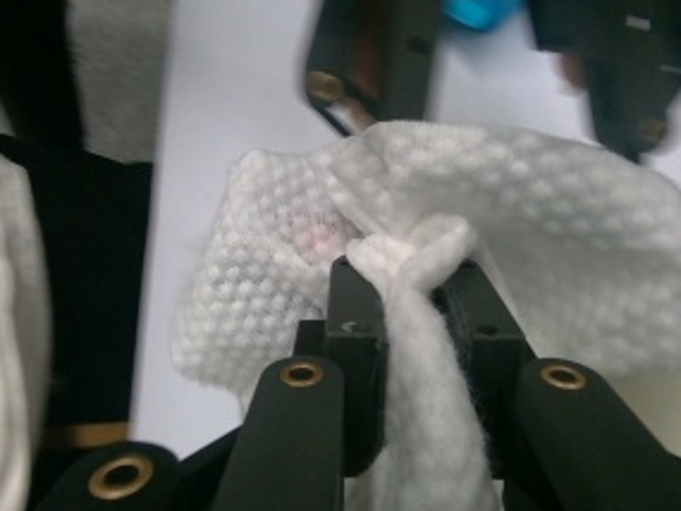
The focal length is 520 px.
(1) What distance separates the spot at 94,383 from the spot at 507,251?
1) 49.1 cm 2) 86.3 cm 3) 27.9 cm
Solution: 3
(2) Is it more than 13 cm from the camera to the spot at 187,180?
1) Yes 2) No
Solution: 1
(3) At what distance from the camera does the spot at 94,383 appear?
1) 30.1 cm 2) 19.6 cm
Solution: 1
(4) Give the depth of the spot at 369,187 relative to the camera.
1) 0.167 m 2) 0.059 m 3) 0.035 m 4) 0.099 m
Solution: 4
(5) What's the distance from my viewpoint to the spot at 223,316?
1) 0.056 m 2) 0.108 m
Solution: 2
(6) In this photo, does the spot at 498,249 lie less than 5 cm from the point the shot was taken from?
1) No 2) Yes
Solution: 1
